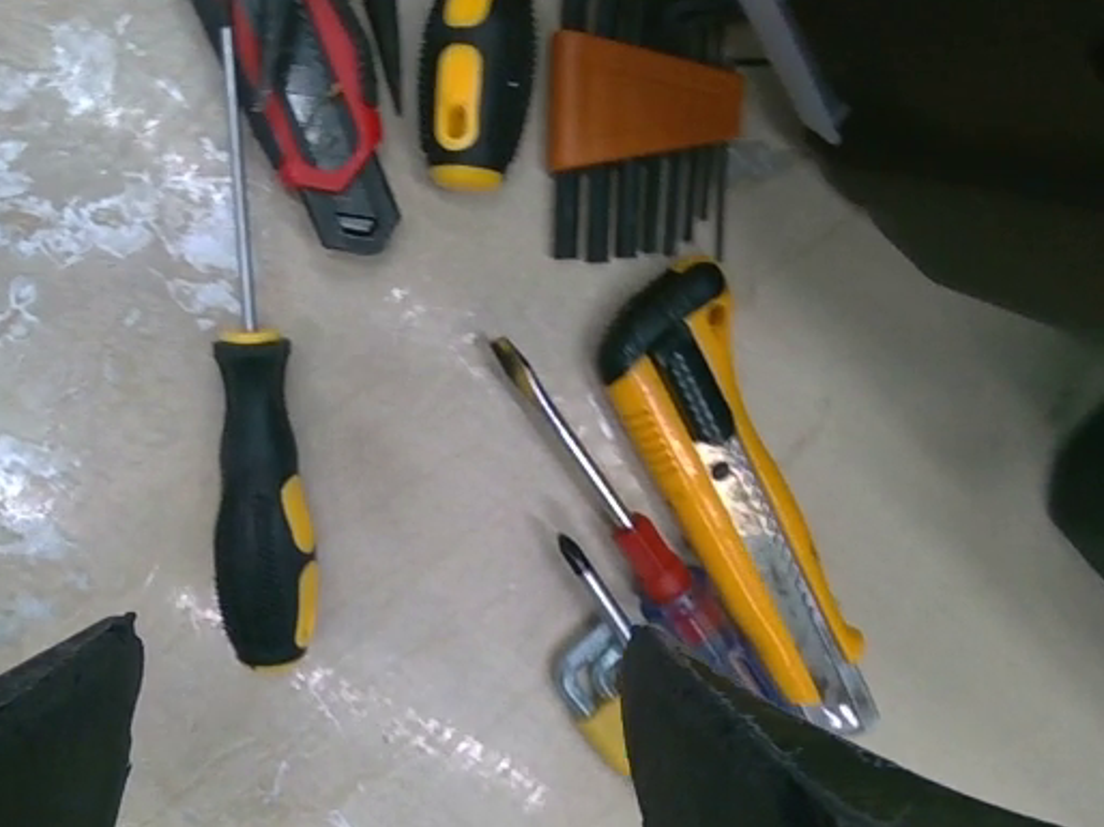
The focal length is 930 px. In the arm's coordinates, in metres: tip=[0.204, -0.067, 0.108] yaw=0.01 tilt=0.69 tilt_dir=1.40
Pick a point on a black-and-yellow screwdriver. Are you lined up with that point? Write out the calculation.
Black-and-yellow screwdriver: at (258, 505)
Where the gripper would land if lowered straight down: (340, 521)
Error right in the image ≈ -0.021 m
Error up in the image ≈ 0.009 m
Image right, in the arm's axes = (cos(yaw), sin(yaw)) = (cos(0.01), sin(0.01)) = (1.000, 0.010)
Image up, in the arm's axes = (-sin(yaw), cos(yaw)) = (-0.010, 1.000)
Move = error right × image right + error up × image up = -0.021 × (1.000, 0.010) + 0.009 × (-0.010, 1.000) = (-0.021, 0.009) m
New position = tip + move = (0.204, -0.067) + (-0.021, 0.009) = (0.183, -0.058) m
Distance to move = √((-0.021)² + 0.009²) = 0.023 m
Lined up (within 0.02 m)? 0.023 ≥ 0.02, so no
